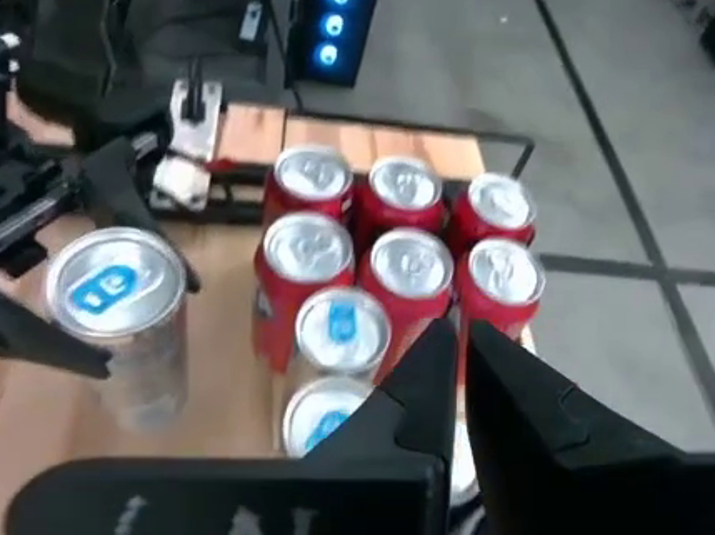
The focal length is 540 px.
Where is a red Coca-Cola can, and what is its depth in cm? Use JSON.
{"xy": [492, 214], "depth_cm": 40.1}
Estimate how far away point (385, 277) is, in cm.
34.1
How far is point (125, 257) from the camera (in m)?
0.232
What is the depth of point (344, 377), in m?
0.282
